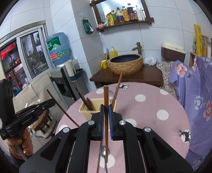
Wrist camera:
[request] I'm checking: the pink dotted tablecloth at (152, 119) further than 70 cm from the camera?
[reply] No
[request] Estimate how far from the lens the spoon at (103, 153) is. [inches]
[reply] 9.6 in
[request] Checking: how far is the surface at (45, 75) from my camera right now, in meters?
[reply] 0.868 m
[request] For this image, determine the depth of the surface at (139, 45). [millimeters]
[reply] 807 mm
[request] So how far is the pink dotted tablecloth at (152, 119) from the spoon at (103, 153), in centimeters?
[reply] 27.1 cm
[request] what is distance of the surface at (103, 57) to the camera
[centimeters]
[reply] 117.6 cm
